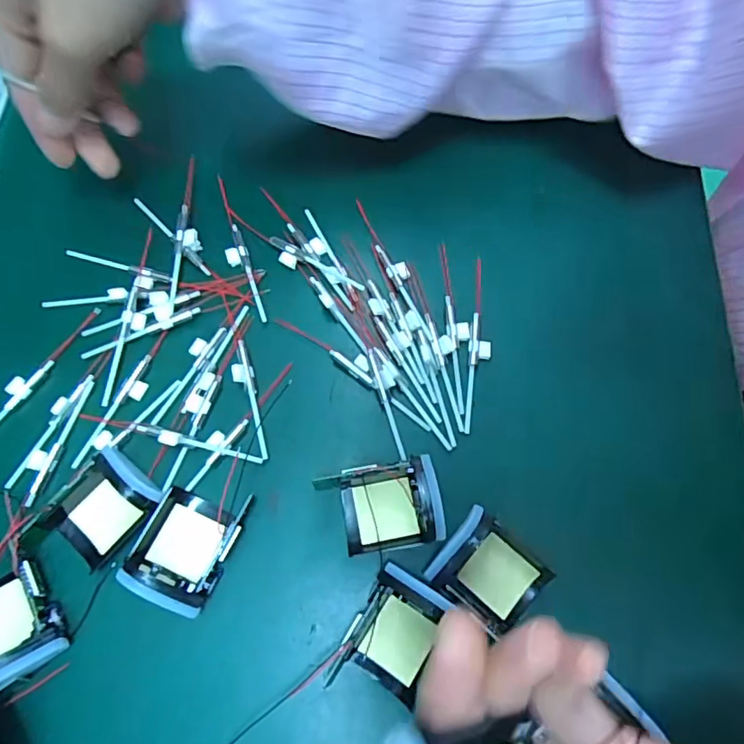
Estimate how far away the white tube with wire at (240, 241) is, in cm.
28.2
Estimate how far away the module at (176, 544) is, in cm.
22.8
